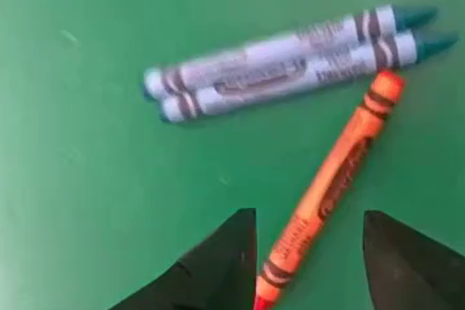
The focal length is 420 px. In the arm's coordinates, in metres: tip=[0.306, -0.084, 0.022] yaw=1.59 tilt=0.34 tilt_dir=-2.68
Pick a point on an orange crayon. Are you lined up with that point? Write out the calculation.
Orange crayon: pixel (327, 192)
Spot straight below the gripper: (316, 215)
Error right in the picture ≈ 0.003 m
Error up in the picture ≈ 0.007 m
Picture right, in the arm's axes = (cos(yaw), sin(yaw)) = (cos(1.59), sin(1.59)) = (-0.019, 1.000)
Picture up, in the arm's axes = (-sin(yaw), cos(yaw)) = (-1.000, -0.019)
Move = error right * picture right + error up * picture up = 0.003 * (-0.019, 1.000) + 0.007 * (-1.000, -0.019) = (-0.007, 0.003) m
New position = tip + move = (0.306, -0.084) + (-0.007, 0.003) = (0.299, -0.081) m
Distance to move = sqrt((-0.007)^2 + 0.003^2) = 0.008 m
Lined up (within 0.02 m)? 0.008 < 0.02, so yes
